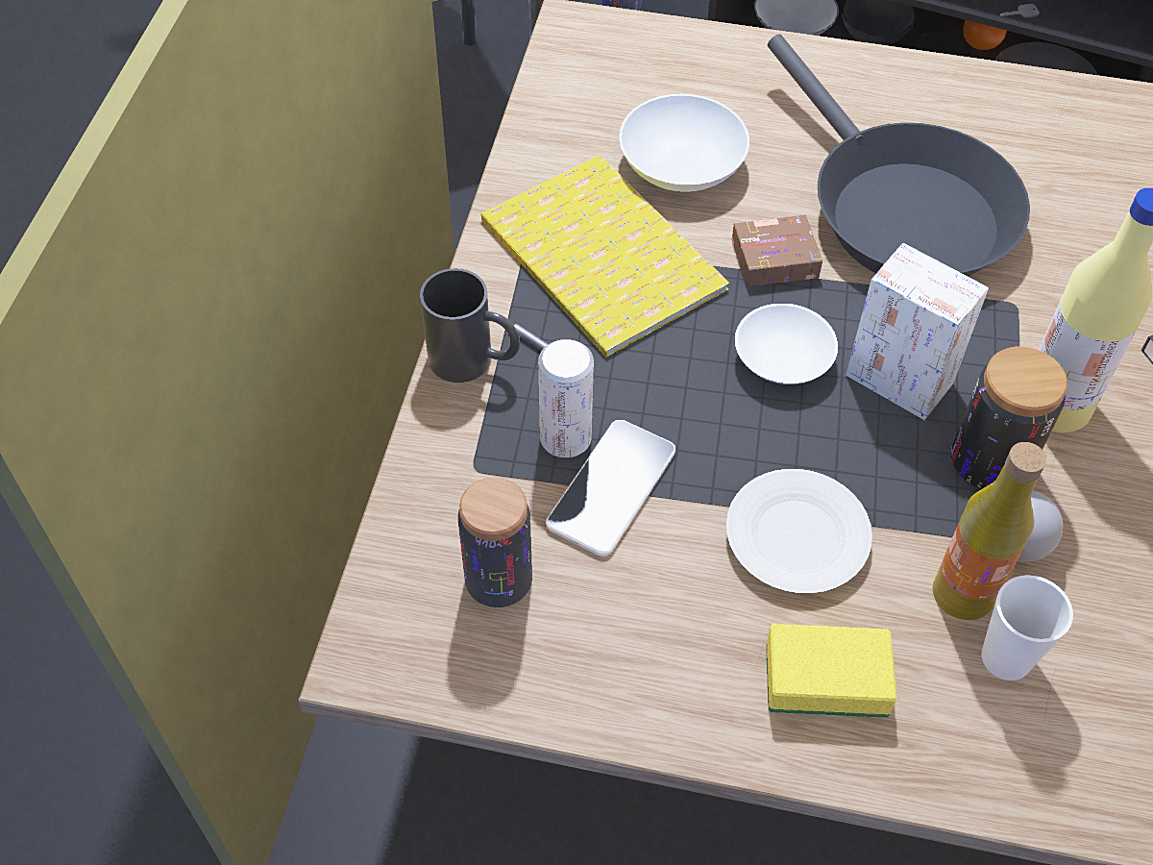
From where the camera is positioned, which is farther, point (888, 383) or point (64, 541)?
point (888, 383)

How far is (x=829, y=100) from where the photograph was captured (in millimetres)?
1685

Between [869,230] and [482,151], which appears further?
[482,151]

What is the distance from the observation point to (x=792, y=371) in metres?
1.511

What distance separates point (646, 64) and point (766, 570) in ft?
2.460

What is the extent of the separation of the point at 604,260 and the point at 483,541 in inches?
18.05

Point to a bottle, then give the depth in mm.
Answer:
(1101, 313), 1323 mm

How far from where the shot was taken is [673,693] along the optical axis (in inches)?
51.18

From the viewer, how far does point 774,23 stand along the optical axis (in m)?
2.500

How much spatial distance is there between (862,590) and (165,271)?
2.327ft

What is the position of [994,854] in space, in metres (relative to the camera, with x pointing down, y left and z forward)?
(0.564, -0.559, 1.891)

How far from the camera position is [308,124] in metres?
1.533

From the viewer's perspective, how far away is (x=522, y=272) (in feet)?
5.232

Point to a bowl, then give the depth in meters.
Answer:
(684, 141), 1.714 meters

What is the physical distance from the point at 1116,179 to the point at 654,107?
21.96 inches

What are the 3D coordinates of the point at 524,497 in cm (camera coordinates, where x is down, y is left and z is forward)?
(5.8, 4.7, 126.0)

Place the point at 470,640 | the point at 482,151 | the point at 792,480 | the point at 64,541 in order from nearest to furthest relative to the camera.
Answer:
the point at 64,541 → the point at 470,640 → the point at 792,480 → the point at 482,151

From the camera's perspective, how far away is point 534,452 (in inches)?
57.20

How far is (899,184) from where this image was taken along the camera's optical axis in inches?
65.99
